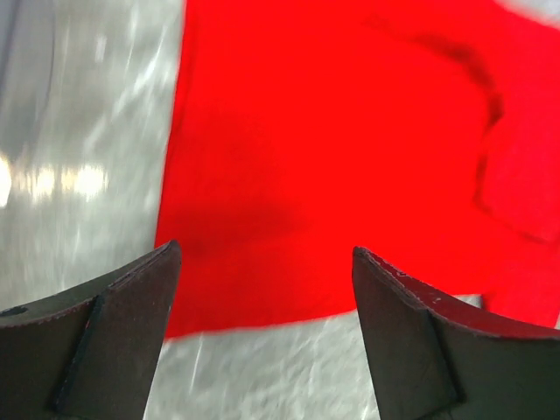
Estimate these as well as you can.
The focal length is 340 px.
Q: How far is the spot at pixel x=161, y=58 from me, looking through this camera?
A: 23.9 cm
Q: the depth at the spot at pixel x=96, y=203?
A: 22.2 cm
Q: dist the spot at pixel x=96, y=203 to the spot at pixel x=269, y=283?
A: 13.9 cm
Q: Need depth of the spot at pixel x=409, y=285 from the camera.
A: 9.8 cm
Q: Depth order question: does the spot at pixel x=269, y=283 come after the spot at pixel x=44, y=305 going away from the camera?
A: yes
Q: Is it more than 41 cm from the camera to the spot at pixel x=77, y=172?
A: no
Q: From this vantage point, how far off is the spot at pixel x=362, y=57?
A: 31.3 cm
